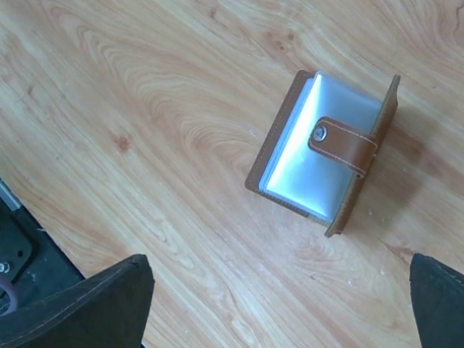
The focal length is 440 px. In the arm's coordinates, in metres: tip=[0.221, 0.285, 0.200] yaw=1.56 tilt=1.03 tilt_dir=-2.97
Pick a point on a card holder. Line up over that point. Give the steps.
Card holder: at (321, 145)
Where the gripper would land: (346, 269)
Error right in the image ≈ -0.003 m
Error up in the image ≈ 0.075 m
Image right, in the arm's axes = (cos(yaw), sin(yaw)) = (cos(1.56), sin(1.56)) = (0.011, 1.000)
Image up, in the arm's axes = (-sin(yaw), cos(yaw)) = (-1.000, 0.011)
Move = error right · image right + error up · image up = -0.003 · (0.011, 1.000) + 0.075 · (-1.000, 0.011) = (-0.075, -0.002) m
Goal = tip + move = (0.221, 0.285) + (-0.075, -0.002) = (0.146, 0.283) m
Length of the move = √((-0.075)² + (-0.002)²) = 0.075 m
Lined up to begin with (within 0.02 m)? 0.075 ≥ 0.02, so no
